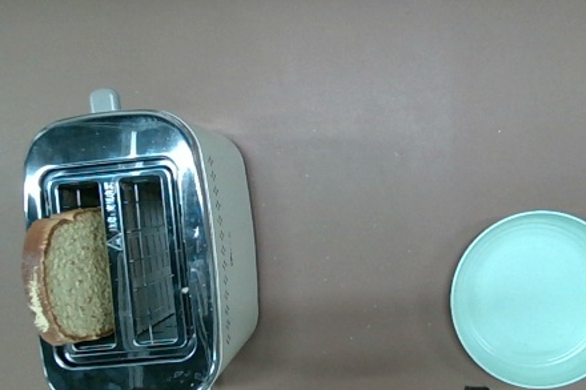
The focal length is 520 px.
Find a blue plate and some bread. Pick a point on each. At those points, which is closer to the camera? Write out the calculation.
Blue plate: pixel (541, 293), depth ≈ 58.5 cm
Bread: pixel (64, 264), depth ≈ 39.7 cm
Depths: 39.7 < 58.5
Closer to the camera: bread
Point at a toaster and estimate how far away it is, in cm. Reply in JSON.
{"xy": [164, 180], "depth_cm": 41.8}
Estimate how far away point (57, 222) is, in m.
0.394
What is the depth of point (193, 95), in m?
0.601
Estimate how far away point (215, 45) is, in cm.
59.9
